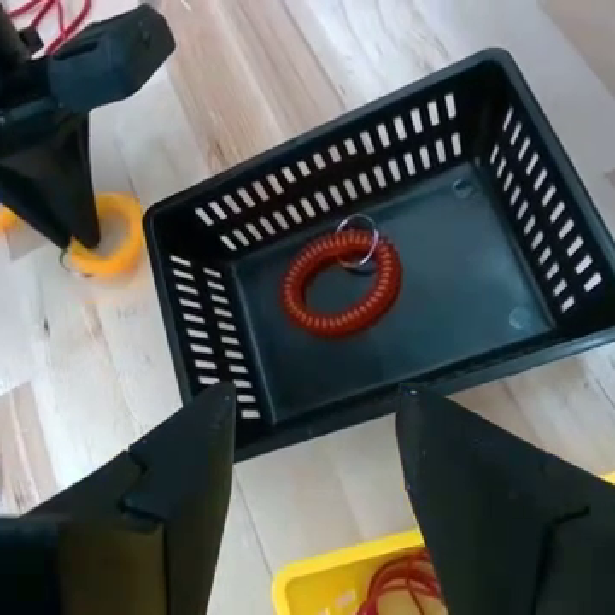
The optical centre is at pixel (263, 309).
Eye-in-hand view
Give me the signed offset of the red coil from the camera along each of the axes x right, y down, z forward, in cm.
3.5, -1.2, 25.4
